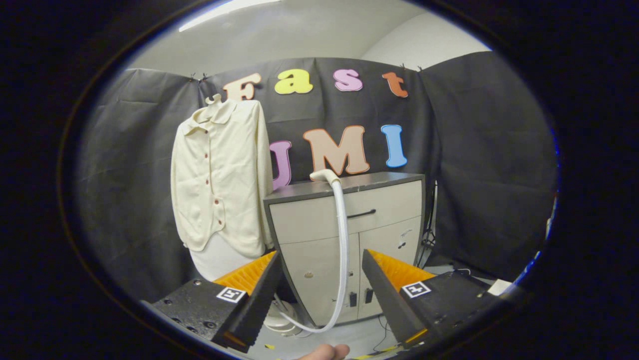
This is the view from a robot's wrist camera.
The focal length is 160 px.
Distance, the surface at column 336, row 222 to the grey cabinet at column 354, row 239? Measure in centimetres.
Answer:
9.4
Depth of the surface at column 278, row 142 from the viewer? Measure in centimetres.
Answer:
81.3
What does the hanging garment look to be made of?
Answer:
Soft cloth or knit fabric
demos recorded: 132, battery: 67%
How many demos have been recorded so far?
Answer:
132 demos
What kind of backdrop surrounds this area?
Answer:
The area is enclosed by black fabric-like sheets hung up as a backdrop.
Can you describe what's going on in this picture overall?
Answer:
A fisheye view shows two gripper jaws with orange inner parts and square black-and-white markers pointing towards a cabinet with a white hose draped over its front. A cream buttoned garment hangs to the left, and colourful letters spelling "Fast UMI" are fixed to the black backdrop. Part of a person's hand shows at the bottom edge.
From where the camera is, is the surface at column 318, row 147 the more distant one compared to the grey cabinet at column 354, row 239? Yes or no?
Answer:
Yes
